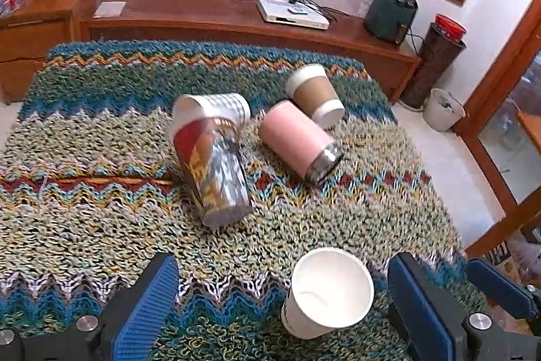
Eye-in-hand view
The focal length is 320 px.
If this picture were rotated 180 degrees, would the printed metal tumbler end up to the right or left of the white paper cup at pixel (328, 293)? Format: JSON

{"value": "right"}

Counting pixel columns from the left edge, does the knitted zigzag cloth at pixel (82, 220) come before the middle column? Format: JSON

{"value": "yes"}

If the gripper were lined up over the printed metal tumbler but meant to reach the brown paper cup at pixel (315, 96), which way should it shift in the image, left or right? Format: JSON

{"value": "right"}

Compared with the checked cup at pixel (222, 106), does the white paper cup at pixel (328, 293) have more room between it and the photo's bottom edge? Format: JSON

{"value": "no"}

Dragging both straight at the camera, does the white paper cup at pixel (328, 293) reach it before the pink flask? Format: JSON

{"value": "yes"}

